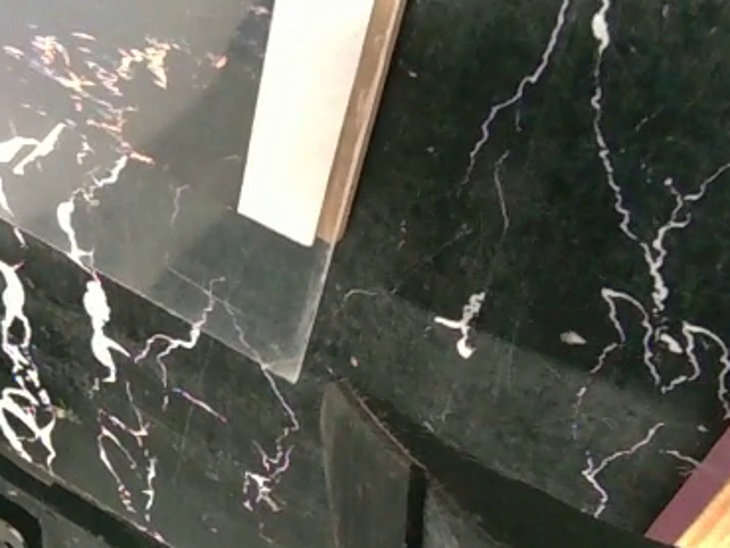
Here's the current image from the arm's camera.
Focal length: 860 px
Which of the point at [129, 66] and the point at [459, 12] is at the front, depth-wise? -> The point at [459, 12].
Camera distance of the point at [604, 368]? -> 0.161 metres.
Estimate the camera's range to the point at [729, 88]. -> 0.129 metres.
